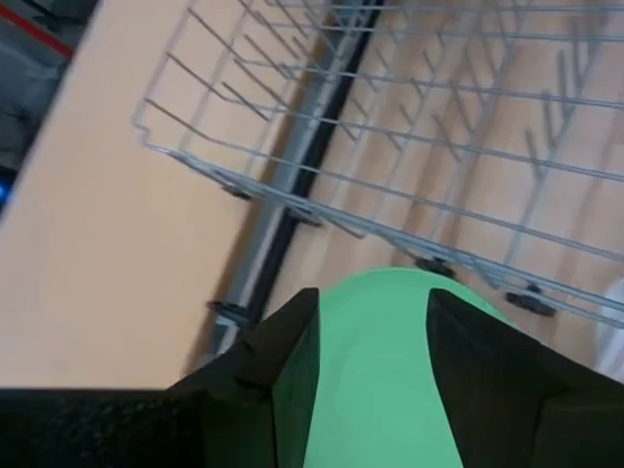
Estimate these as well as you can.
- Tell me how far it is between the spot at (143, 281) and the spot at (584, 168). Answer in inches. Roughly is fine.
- It comes to 25 inches.
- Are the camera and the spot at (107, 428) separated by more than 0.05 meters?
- Nope.
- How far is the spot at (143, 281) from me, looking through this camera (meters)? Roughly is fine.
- The depth is 0.69 meters.
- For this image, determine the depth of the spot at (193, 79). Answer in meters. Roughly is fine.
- 0.77 meters or so.
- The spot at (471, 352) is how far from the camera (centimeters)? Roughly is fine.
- About 8 centimeters.
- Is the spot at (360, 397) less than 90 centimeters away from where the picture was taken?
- Yep.
